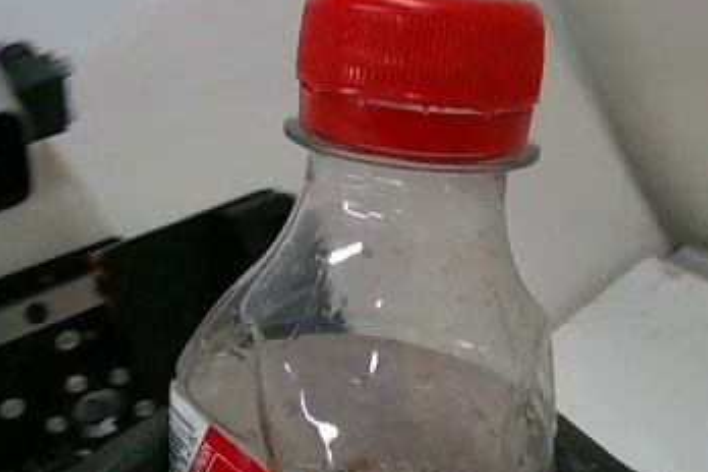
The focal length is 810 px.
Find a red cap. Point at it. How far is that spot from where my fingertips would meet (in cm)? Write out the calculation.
Where the fingertips would meet: at (356, 417), depth ≈ 14.9 cm
Red cap: at (418, 64), depth ≈ 9.1 cm
Forward = object depth − fingertip depth = 9.1 − 14.9 = -5.8 cm
Right of the fingertips ≈ 0.9 cm
Down from the fingertips ≈ -4.7 cm
Distance = √(forward² + right² + down²) = √((-5.8)² + 0.9² + (-4.7)²) = 7.5 cm
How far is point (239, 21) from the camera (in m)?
0.766
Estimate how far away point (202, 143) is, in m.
0.787
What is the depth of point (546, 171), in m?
0.913
